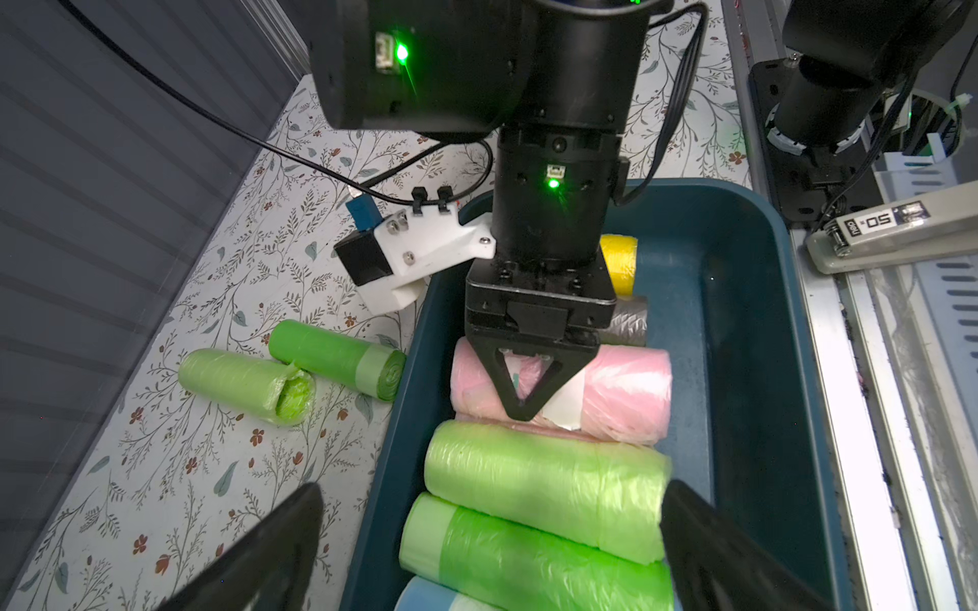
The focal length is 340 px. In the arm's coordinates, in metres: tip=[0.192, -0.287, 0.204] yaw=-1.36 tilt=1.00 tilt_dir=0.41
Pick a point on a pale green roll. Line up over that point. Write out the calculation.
Pale green roll: at (586, 491)
Going straight down, the gripper lands at: (544, 500)
Gap right in the image ≈ 0.022 m
Gap up in the image ≈ 0.003 m
Image right, in the arm's axes = (cos(yaw), sin(yaw)) = (cos(-1.36), sin(-1.36)) = (0.209, -0.978)
Image up, in the arm's axes = (-sin(yaw), cos(yaw)) = (0.978, 0.209)
Move = gap right * image right + gap up * image up = 0.022 * (0.209, -0.978) + 0.003 * (0.978, 0.209) = (0.008, -0.021) m
Goal = tip + move = (0.192, -0.287) + (0.008, -0.021) = (0.200, -0.308) m
Length of the move = sqrt(0.008^2 + (-0.021)^2) = 0.022 m
Already lined up (within 0.02 m)? 0.022 >= 0.02, so no
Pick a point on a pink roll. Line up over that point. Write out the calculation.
Pink roll: at (629, 374)
Going straight down, the gripper lands at: (544, 500)
Gap right in the image ≈ 0.053 m
Gap up in the image ≈ 0.058 m
Image right, in the arm's axes = (cos(yaw), sin(yaw)) = (cos(-1.36), sin(-1.36)) = (0.209, -0.978)
Image up, in the arm's axes = (-sin(yaw), cos(yaw)) = (0.978, 0.209)
Move = gap right * image right + gap up * image up = 0.053 * (0.209, -0.978) + 0.058 * (0.978, 0.209) = (0.068, -0.040) m
Goal = tip + move = (0.192, -0.287) + (0.068, -0.040) = (0.260, -0.327) m
Length of the move = sqrt(0.068^2 + (-0.040)^2) = 0.079 m
Already lined up (within 0.02 m)? 0.079 >= 0.02, so no
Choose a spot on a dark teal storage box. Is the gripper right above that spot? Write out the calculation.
Dark teal storage box: at (714, 276)
Going straight down, the gripper lands at: (544, 500)
Gap right in the image ≈ 0.142 m
Gap up in the image ≈ 0.153 m
Image right, in the arm's axes = (cos(yaw), sin(yaw)) = (cos(-1.36), sin(-1.36)) = (0.209, -0.978)
Image up, in the arm's axes = (-sin(yaw), cos(yaw)) = (0.978, 0.209)
Move = gap right * image right + gap up * image up = 0.142 * (0.209, -0.978) + 0.153 * (0.978, 0.209) = (0.179, -0.107) m
Goal = tip + move = (0.192, -0.287) + (0.179, -0.107) = (0.371, -0.394) m
Length of the move = sqrt(0.179^2 + (-0.107)^2) = 0.209 m
Lined up (within 0.02 m)? 0.209 >= 0.02, so no
